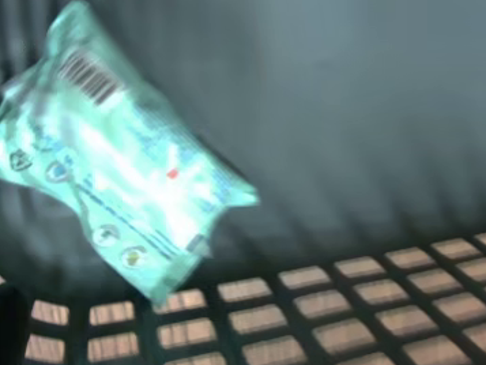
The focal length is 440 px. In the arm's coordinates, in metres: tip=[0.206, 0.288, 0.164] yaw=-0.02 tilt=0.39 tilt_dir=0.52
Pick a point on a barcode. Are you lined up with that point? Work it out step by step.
Barcode: pixel (87, 75)
Where the gripper would land: (162, 156)
Offset right in the image ≈ -0.031 m
Offset up in the image ≈ 0.039 m
Image right, in the arm's axes = (cos(yaw), sin(yaw)) = (cos(-0.02), sin(-0.02)) = (1.000, -0.020)
Image up, in the arm's axes = (-sin(yaw), cos(yaw)) = (0.020, 1.000)
Move = offset right × image right + offset up × image up = -0.031 × (1.000, -0.020) + 0.039 × (0.020, 1.000) = (-0.030, 0.040) m
Target = tip + move = (0.206, 0.288) + (-0.030, 0.040) = (0.176, 0.328) m
Distance to move = √((-0.030)² + 0.040²) = 0.050 m
Lined up (within 0.02 m)? 0.050 ≥ 0.02, so no
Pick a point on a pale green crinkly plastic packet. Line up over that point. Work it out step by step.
Pale green crinkly plastic packet: pixel (87, 139)
Where the gripper would land: (162, 156)
Offset right in the image ≈ -0.033 m
Offset up in the image ≈ 0.011 m
Image right, in the arm's axes = (cos(yaw), sin(yaw)) = (cos(-0.02), sin(-0.02)) = (1.000, -0.020)
Image up, in the arm's axes = (-sin(yaw), cos(yaw)) = (0.020, 1.000)
Move = offset right × image right + offset up × image up = -0.033 × (1.000, -0.020) + 0.011 × (0.020, 1.000) = (-0.033, 0.012) m
Target = tip + move = (0.206, 0.288) + (-0.033, 0.012) = (0.173, 0.300) m
Distance to move = √((-0.033)² + 0.012²) = 0.035 m
Lined up before moving (within 0.02 m)? 0.035 ≥ 0.02, so no
